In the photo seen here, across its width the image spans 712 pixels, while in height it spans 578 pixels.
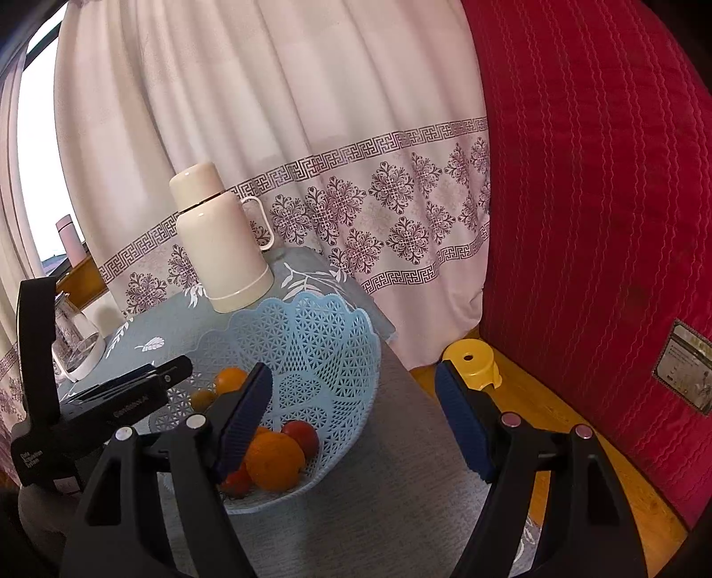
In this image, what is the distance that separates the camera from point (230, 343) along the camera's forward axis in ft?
0.896

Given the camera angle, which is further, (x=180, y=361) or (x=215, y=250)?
(x=215, y=250)

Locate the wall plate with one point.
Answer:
[688, 365]

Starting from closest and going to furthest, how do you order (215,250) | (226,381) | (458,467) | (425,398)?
(458,467), (425,398), (226,381), (215,250)

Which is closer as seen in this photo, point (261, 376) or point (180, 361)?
point (261, 376)

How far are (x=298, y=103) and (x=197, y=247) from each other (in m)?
0.453

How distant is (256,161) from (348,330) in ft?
1.811

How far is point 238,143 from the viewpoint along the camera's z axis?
1.785ft

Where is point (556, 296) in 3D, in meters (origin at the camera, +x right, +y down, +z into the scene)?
(0.643, 0.011, 0.695)

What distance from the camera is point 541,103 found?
1.670 ft

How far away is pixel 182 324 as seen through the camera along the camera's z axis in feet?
1.398

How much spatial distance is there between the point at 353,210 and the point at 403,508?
0.716 meters

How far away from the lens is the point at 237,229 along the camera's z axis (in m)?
0.398

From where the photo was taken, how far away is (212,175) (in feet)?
1.179

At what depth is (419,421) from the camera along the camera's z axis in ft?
0.586

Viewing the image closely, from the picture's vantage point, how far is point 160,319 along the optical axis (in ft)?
1.561

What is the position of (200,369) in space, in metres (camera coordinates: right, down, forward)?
(-0.160, 0.080, 0.247)

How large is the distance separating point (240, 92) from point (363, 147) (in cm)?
35.4
